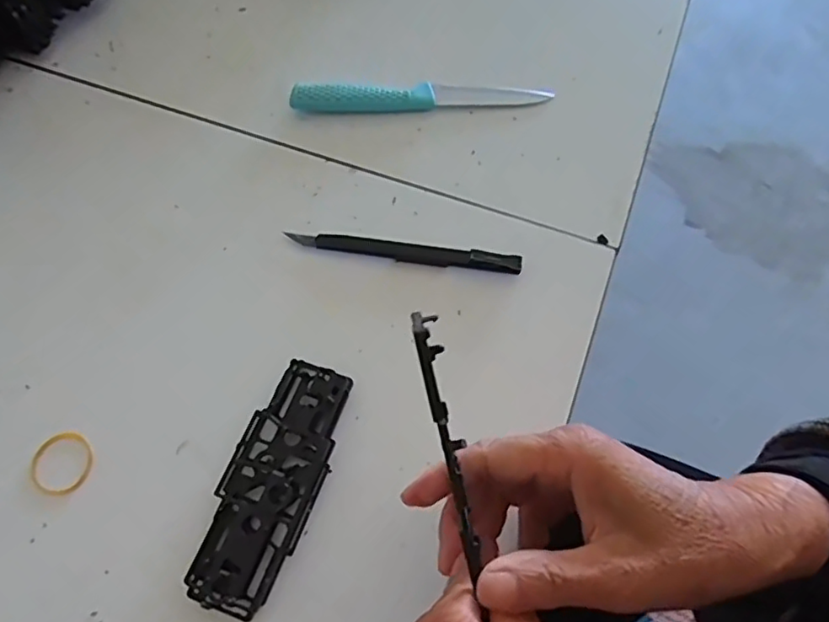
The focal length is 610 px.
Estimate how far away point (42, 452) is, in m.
0.320
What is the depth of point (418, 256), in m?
0.367
